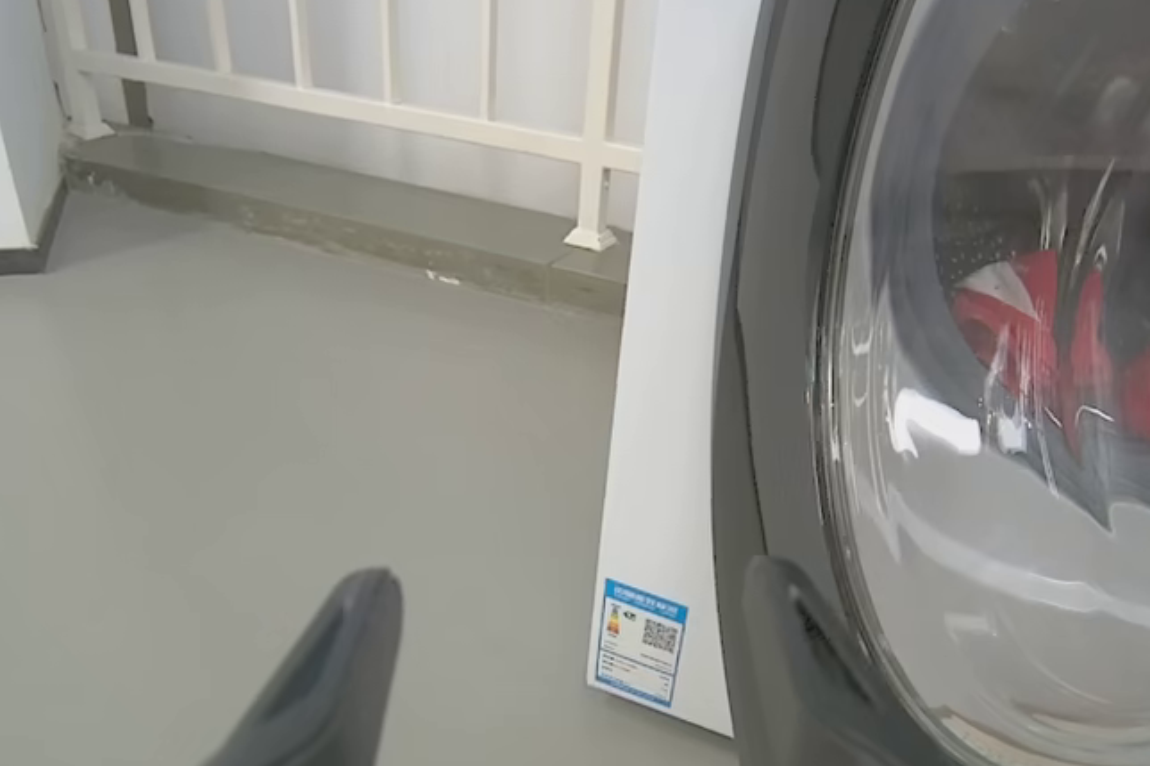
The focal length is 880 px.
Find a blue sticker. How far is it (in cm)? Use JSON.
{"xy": [645, 641], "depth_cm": 61.2}
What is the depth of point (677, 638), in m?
0.600
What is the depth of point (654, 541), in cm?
56.6
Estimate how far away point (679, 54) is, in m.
0.411
